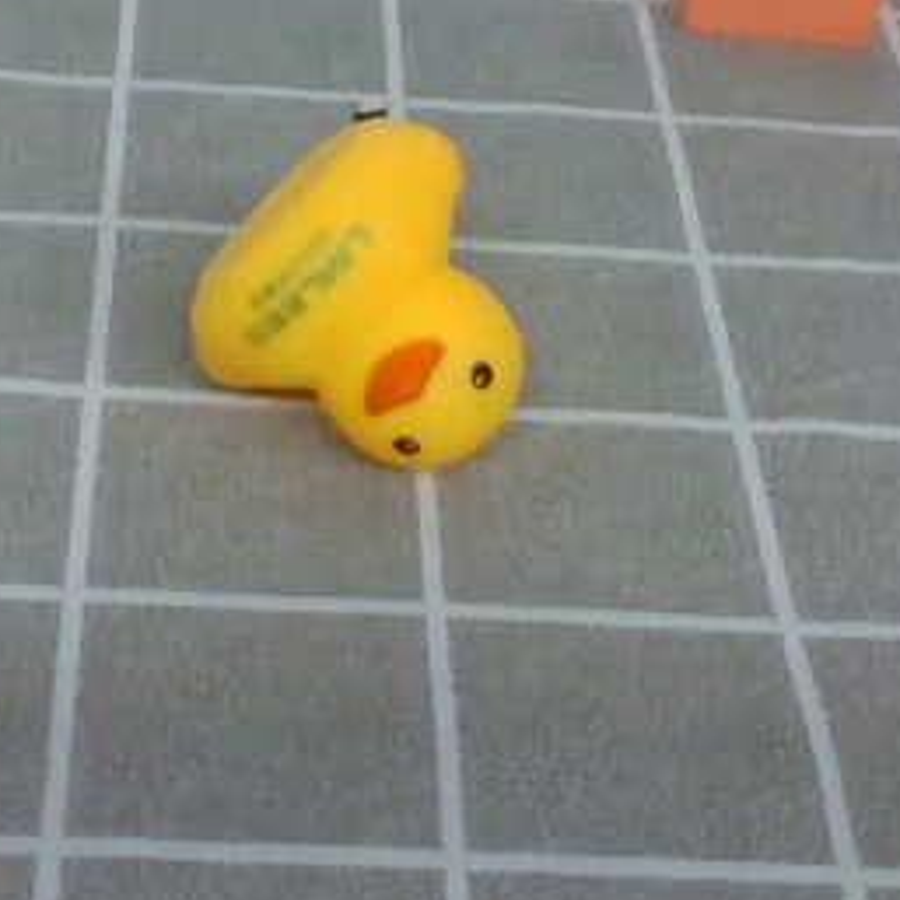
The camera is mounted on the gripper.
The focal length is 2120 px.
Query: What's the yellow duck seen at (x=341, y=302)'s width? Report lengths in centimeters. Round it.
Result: 5
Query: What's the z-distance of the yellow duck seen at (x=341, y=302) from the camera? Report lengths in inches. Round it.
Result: 12
